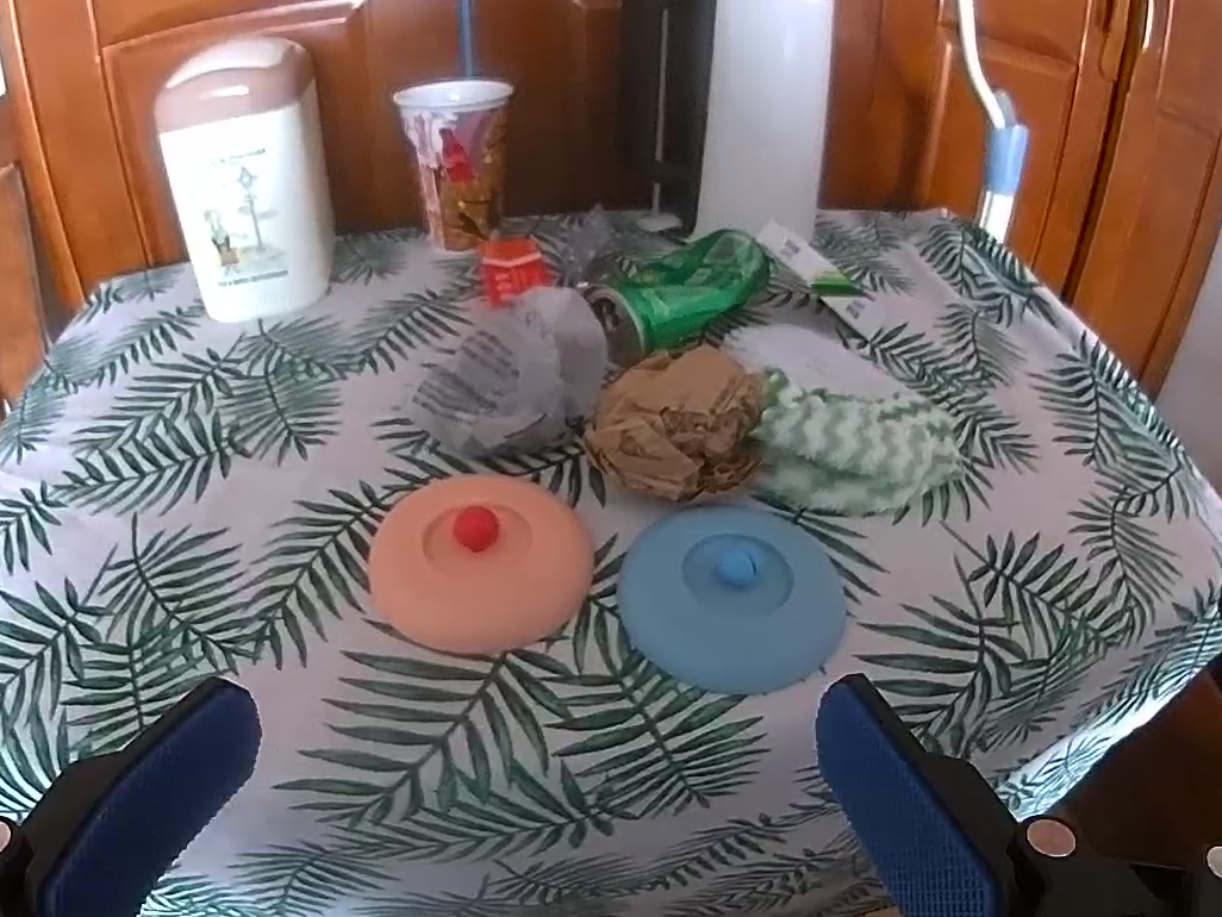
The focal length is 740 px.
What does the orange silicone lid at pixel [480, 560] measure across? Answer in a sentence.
My estimate is 9.5cm.

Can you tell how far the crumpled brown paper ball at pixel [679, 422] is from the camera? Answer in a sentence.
It's about 29.5cm away.

